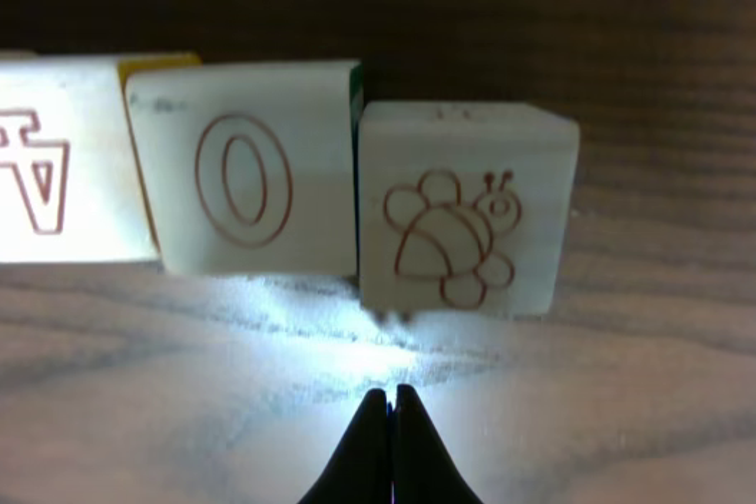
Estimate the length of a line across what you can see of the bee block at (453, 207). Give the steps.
Actual size ≈ 3.0 cm
Edges: (360, 207), (568, 209)
Apparent size = √((568 - 360)² + (209 - 207)²) = 208 px
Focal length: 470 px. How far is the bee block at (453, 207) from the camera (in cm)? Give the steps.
Depth = focal length · actual size / apparent size = 470 · 3.0 / 208 = 6.8 cm
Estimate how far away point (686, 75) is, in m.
0.086
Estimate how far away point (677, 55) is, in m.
0.085
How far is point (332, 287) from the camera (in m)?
0.106
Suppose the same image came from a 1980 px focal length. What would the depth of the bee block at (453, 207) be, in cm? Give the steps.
Depth = focal length · actual size / apparent size = 1980 · 3.0 / 208 = 28.6 cm
